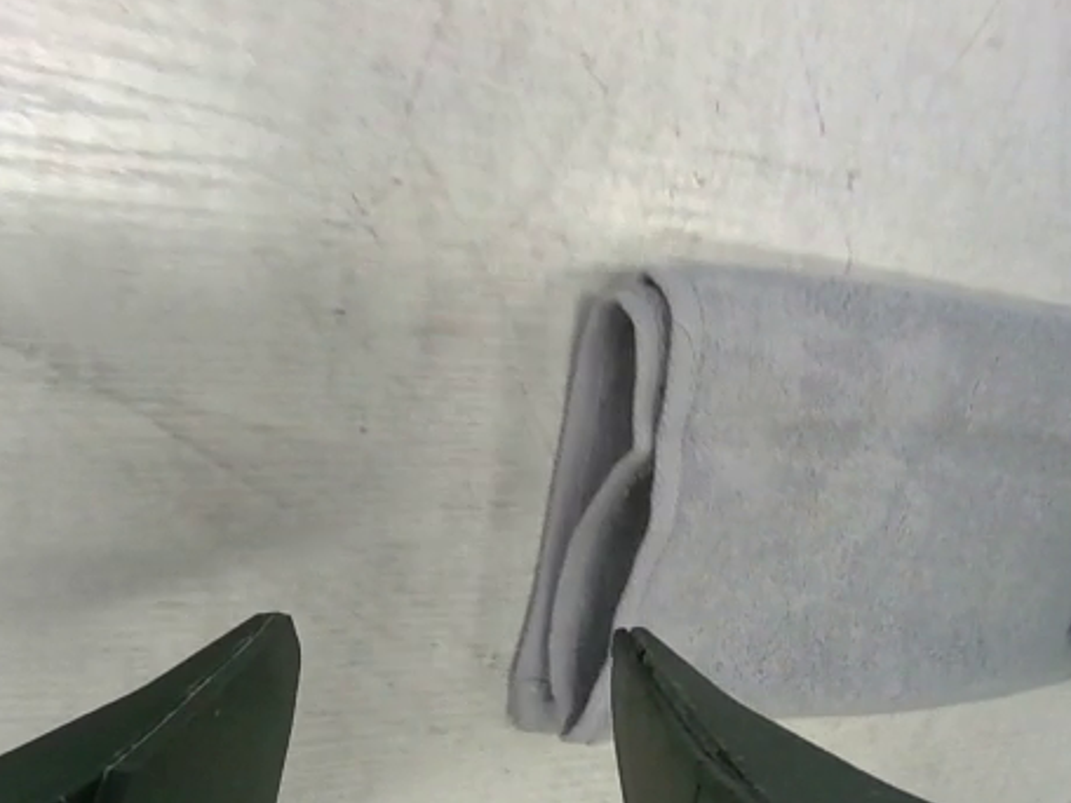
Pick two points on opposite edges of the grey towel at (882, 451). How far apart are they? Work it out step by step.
Physical size ≈ 12.7 cm
Endpoints: (853, 709), (902, 284)
Size in the image = √((902 - 853)² + (709 - 284)²) = 428 px
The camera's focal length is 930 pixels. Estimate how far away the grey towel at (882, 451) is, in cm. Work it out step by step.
Distance = focal length · physical size / size in the image = 930 · 12.7 / 428 = 27.6 cm
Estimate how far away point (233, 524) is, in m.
0.202
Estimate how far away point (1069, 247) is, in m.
0.288
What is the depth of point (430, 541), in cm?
22.3
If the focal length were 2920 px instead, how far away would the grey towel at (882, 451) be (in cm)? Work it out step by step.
Distance = focal length · physical size / size in the image = 2920 · 12.7 / 428 = 86.6 cm
